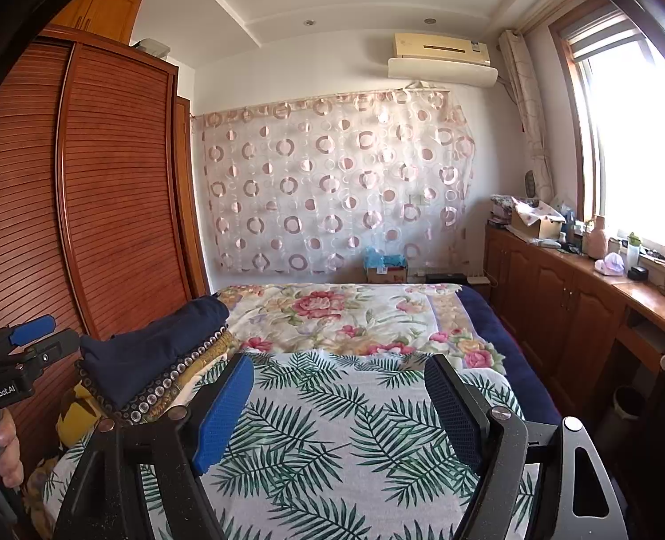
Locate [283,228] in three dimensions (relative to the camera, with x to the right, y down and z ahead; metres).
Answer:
(-0.385, -0.326, 2.157)

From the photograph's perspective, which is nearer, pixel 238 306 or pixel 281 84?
pixel 238 306

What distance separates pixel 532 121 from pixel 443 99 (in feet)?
2.312

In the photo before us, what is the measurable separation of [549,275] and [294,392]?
1.465 meters

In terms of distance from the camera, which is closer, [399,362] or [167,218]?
[399,362]

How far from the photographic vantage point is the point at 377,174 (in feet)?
6.453

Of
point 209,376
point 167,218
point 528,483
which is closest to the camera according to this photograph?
point 528,483

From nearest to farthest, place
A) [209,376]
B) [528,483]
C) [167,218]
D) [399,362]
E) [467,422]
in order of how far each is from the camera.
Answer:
[467,422] < [528,483] < [209,376] < [399,362] < [167,218]

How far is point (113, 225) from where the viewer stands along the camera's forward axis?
82.6 cm

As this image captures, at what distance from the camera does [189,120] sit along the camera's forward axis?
1923mm

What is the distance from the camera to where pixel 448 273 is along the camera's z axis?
2087 mm

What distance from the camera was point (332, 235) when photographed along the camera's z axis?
84.05 inches

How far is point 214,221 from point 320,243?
938 millimetres

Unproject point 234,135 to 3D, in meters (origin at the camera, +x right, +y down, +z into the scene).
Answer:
(-0.796, -1.099, 1.970)

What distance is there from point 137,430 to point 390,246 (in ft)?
6.965

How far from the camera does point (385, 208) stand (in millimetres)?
2038

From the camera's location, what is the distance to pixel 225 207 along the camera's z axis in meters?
2.150

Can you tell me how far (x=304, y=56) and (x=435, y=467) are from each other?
2500mm

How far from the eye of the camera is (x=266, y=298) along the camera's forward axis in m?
1.414

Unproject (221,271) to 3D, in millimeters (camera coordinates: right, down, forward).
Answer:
(-980, 7, 2331)

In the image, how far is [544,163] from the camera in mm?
1460

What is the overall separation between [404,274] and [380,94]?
1.379m

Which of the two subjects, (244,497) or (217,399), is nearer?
(217,399)
